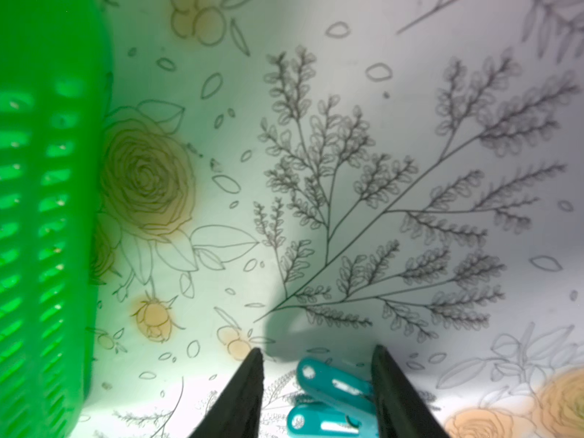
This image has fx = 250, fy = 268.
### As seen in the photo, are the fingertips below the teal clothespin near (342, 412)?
No.

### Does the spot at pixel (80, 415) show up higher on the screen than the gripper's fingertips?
No.

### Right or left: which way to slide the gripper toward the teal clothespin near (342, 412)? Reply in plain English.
Relative to my fingers, the teal clothespin near (342, 412) is on my right.

